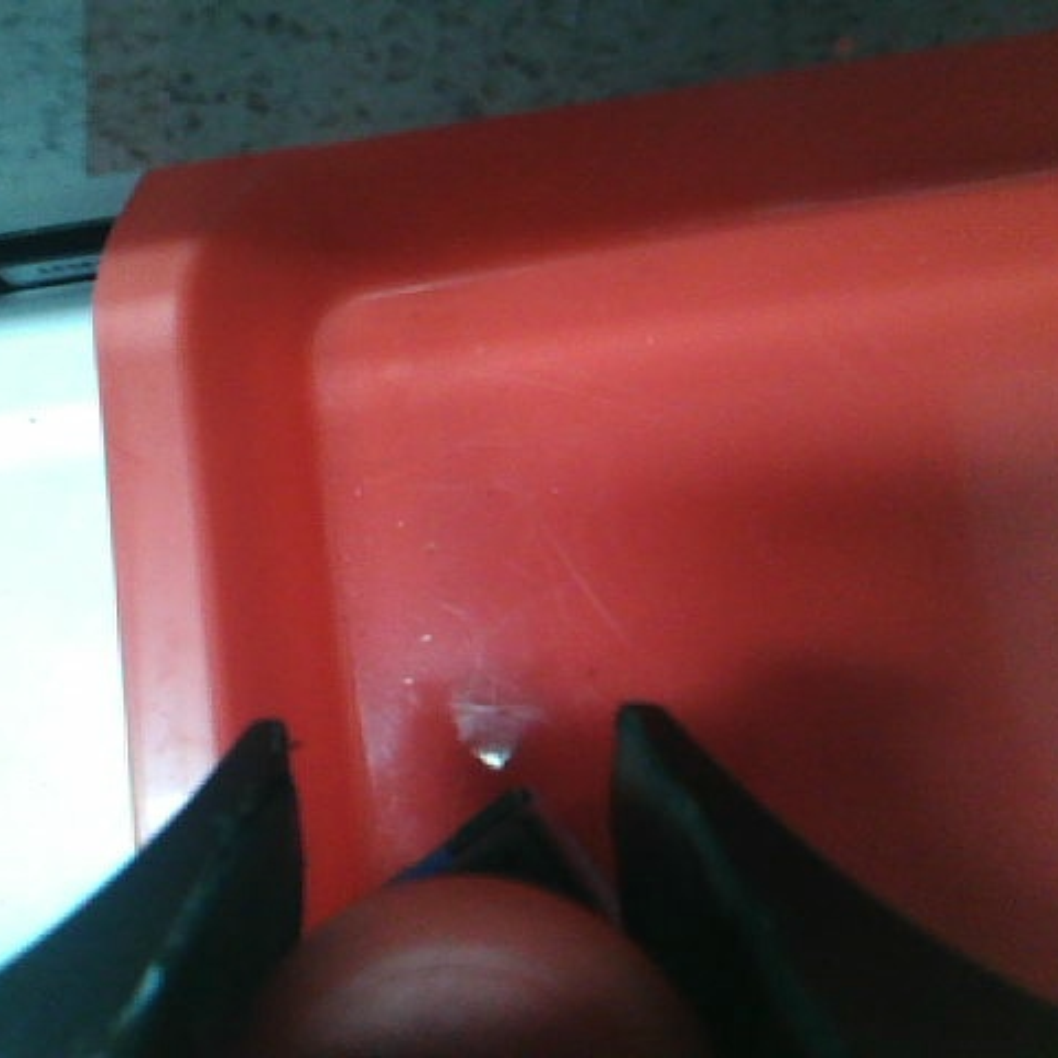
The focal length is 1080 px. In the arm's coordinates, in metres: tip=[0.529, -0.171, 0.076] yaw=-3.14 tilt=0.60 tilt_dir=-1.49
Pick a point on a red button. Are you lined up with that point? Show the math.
Red button: at (474, 970)
Spot straight below the gripper: (486, 793)
Offset right in the picture ≈ 0.002 m
Offset up in the picture ≈ -0.011 m
Picture right, in the arm's axes = (cos(yaw), sin(yaw)) = (cos(-3.14), sin(-3.14)) = (-1.000, -0.002)
Picture up, in the arm's axes = (-sin(yaw), cos(yaw)) = (0.002, -1.000)
Move = offset right * picture right + offset up * picture up = 0.002 * (-1.000, -0.002) + (-0.011) * (0.002, -1.000) = (-0.002, 0.011) m
Target = tip + move = (0.529, -0.171) + (-0.002, 0.011) = (0.527, -0.160) m
Length of the move = sqrt((-0.002)^2 + 0.011^2) = 0.011 m
Lined up (within 0.02 m)? 0.011 < 0.02, so yes
